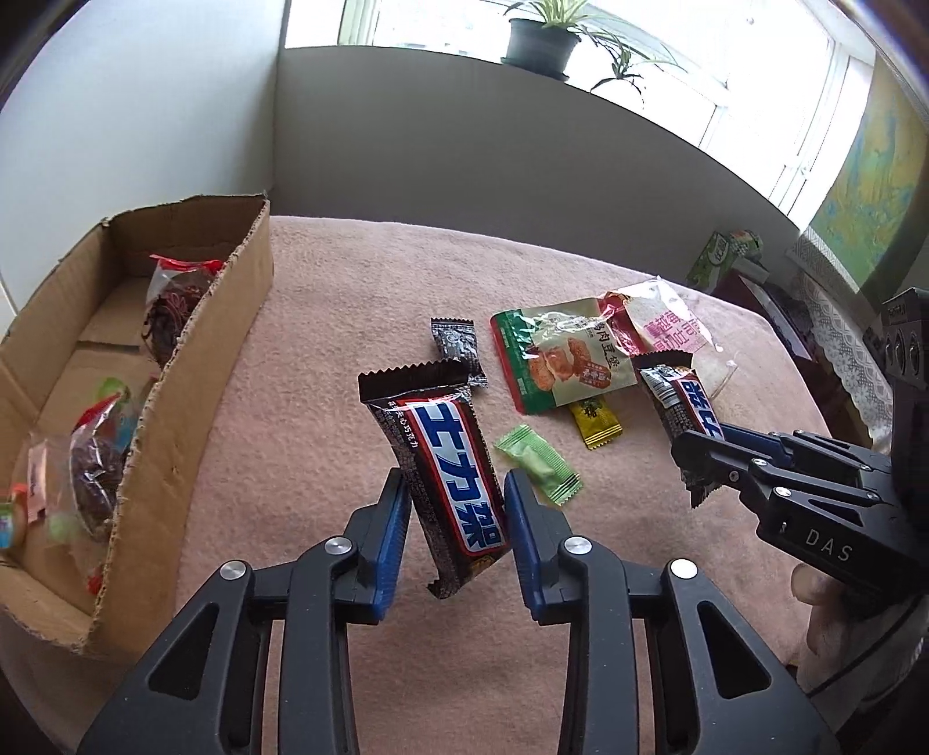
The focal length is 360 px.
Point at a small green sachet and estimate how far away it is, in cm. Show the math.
Pixel: (521, 444)
Edge pixels: (508, 432), (573, 494)
Span in the image = sqrt((573 - 508)^2 + (494 - 432)^2) = 90 px
True span ≈ 4.7 cm
Distance from the camera = focal length * true span / span in the image = 360 * 4.7 / 90 = 18.8 cm
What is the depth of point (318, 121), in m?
0.52
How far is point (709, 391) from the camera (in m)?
0.21
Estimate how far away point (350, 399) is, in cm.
18.0
